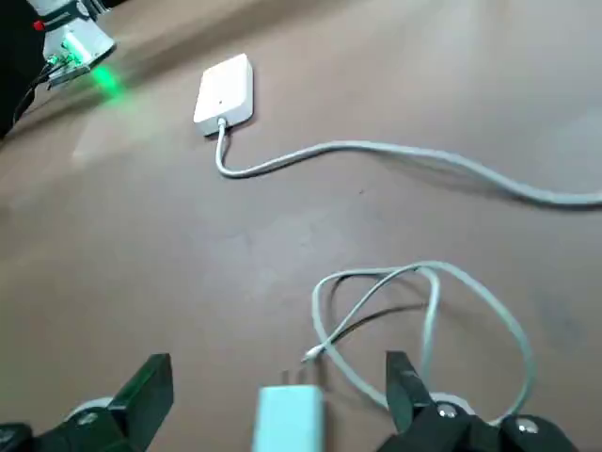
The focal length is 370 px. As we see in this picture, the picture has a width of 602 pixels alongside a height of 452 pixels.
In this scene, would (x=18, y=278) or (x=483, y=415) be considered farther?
(x=18, y=278)

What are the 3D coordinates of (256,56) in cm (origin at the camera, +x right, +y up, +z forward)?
(-8.8, 32.8, 69.3)

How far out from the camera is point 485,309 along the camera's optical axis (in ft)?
0.857

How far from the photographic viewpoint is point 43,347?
1.314ft

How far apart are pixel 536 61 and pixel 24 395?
649mm

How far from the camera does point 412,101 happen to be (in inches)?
17.25

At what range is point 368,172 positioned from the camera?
0.390 meters

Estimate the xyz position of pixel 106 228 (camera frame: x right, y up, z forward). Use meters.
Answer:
(-0.272, -0.001, 0.504)

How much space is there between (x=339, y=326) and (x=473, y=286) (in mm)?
107

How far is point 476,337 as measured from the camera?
0.251 m

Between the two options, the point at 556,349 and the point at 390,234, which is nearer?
the point at 556,349

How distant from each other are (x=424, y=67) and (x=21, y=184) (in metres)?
0.767

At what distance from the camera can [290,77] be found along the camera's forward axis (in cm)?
58.9

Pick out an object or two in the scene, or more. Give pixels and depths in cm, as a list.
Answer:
- charger (290, 414): 23.9 cm

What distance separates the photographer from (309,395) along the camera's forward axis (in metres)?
0.243

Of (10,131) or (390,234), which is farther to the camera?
(10,131)

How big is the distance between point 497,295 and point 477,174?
124 mm

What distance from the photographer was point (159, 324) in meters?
0.362
